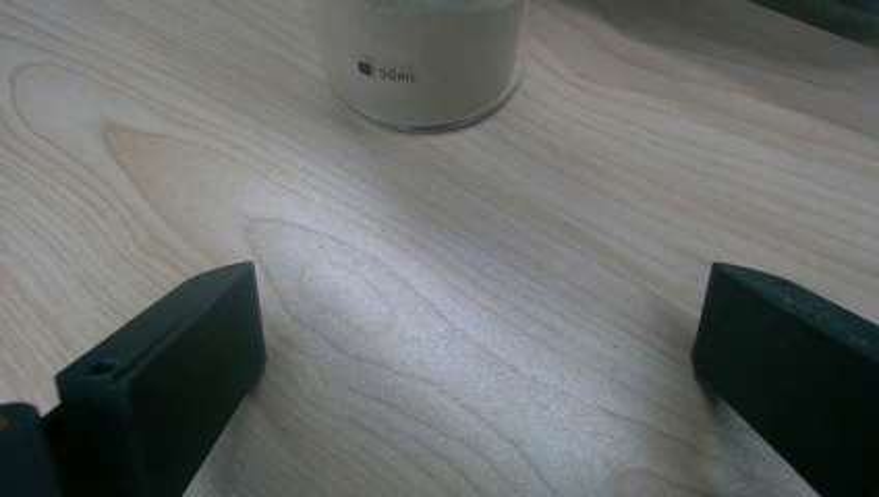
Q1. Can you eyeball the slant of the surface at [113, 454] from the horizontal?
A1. 41°

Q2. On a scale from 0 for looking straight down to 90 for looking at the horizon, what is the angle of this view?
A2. 27°

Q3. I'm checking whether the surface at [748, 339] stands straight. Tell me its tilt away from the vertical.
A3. 6°

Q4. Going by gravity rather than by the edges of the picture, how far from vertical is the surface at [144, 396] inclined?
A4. 5°

